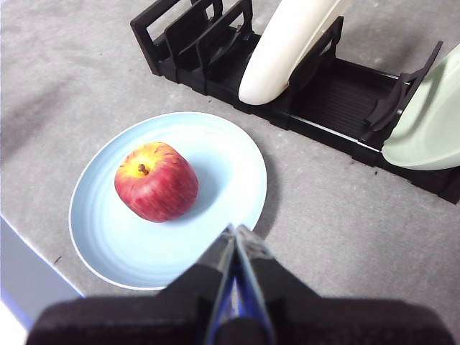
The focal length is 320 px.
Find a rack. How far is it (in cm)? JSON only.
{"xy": [330, 93], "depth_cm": 38.2}
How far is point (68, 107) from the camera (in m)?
0.442
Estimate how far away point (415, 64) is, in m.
0.393
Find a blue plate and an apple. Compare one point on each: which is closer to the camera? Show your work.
Blue plate: at (223, 169), depth ≈ 35.1 cm
Apple: at (156, 182), depth ≈ 27.6 cm
Comparison: 27.6 < 35.1
Closer: apple
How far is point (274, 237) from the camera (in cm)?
30.5
